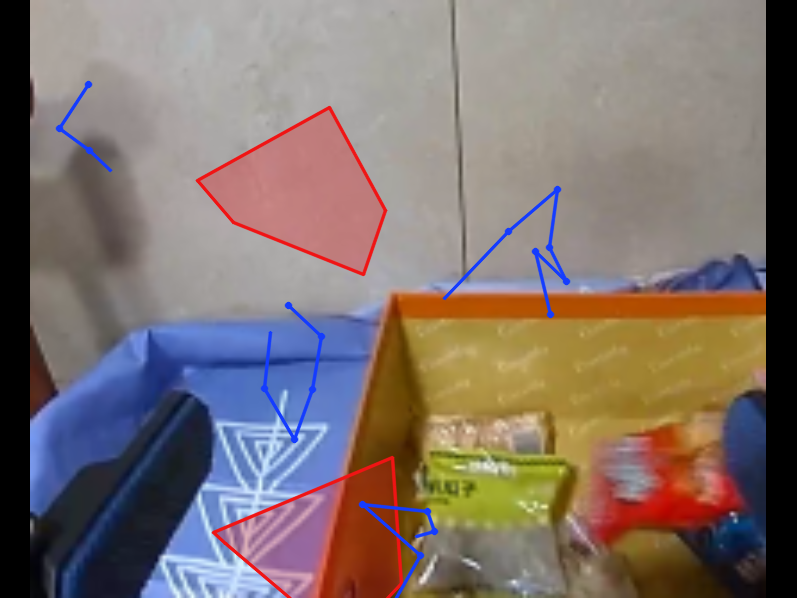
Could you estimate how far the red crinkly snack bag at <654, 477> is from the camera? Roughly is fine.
33 cm
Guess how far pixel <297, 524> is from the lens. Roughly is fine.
39 cm
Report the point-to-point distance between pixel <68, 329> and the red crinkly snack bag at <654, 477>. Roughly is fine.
54 cm
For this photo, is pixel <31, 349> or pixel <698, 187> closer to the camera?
pixel <31, 349>
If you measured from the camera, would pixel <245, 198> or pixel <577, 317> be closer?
pixel <577, 317>
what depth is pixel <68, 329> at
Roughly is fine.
57 cm
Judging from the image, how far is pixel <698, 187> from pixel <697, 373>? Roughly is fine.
16 cm
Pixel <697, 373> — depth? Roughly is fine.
39 cm
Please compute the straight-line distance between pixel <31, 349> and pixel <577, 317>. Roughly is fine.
37 cm
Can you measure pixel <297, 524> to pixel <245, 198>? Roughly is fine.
25 cm
